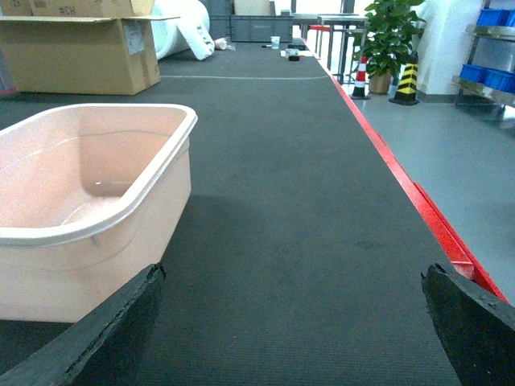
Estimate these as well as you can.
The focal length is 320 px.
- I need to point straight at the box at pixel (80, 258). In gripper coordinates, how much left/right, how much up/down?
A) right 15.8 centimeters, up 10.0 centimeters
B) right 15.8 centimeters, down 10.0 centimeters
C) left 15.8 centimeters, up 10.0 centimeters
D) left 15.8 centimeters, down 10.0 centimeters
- D)
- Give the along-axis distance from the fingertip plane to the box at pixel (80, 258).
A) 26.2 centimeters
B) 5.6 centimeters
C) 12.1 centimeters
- C)
